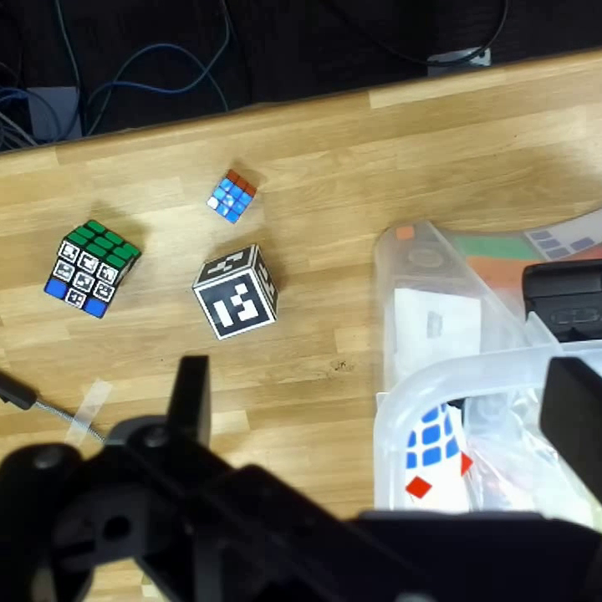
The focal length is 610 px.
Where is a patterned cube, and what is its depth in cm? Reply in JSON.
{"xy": [92, 268], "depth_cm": 51.4}
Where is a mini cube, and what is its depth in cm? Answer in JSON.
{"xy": [232, 196], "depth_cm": 51.7}
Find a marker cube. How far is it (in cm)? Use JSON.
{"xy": [236, 293], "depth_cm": 51.7}
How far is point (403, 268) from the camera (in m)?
0.45
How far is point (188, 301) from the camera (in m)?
0.58
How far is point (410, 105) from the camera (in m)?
0.50
